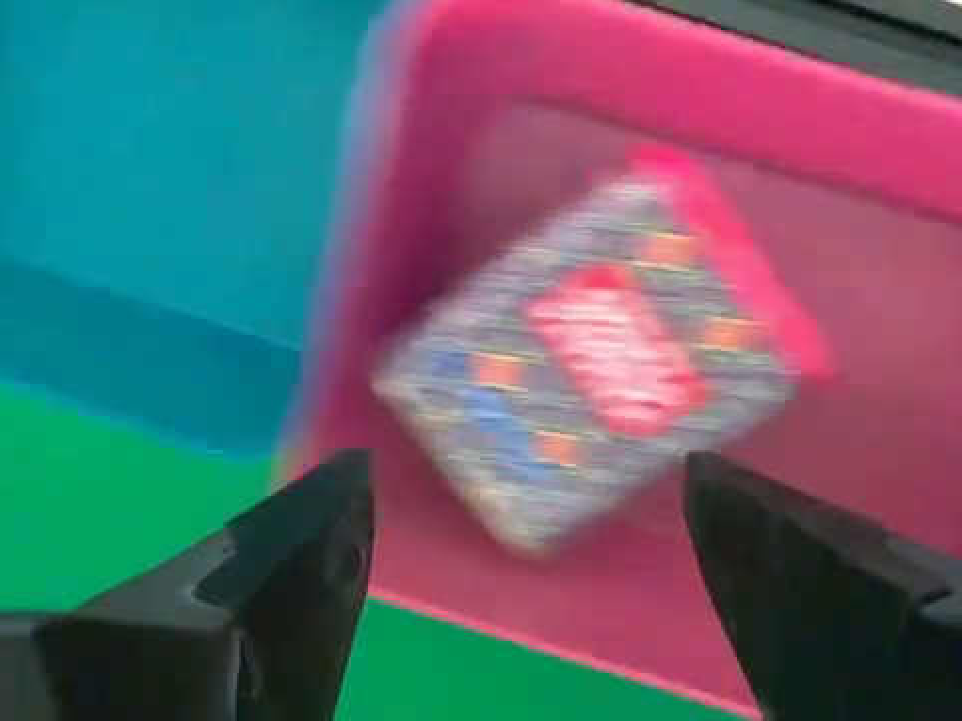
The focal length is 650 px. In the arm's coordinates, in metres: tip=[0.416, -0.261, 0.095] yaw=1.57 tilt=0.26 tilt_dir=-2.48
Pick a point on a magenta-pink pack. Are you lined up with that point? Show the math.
Magenta-pink pack: at (603, 370)
Where the gripper would land: (545, 416)
Offset right in the picture ≈ 0.012 m
Offset up in the picture ≈ 0.011 m
Picture right, in the arm's axes = (cos(yaw), sin(yaw)) = (cos(1.57), sin(1.57)) = (0.001, 1.000)
Picture up, in the arm's axes = (-sin(yaw), cos(yaw)) = (-1.000, 0.001)
Move = offset right × picture right + offset up × picture up = 0.012 × (0.001, 1.000) + 0.011 × (-1.000, 0.001) = (-0.011, 0.012) m
New position = tip + move = (0.416, -0.261) + (-0.011, 0.012) = (0.405, -0.249) m
Length of the move = √((-0.011)² + 0.012²) = 0.016 m
Lined up (within 0.02 m)? 0.016 < 0.02, so yes
